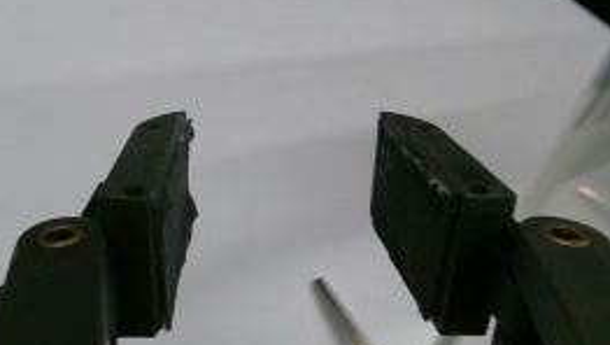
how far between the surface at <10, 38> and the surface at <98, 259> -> Around 26.2 centimetres.
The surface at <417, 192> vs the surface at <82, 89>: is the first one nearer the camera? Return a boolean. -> True
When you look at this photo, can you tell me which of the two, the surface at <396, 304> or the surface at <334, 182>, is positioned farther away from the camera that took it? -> The surface at <334, 182>.
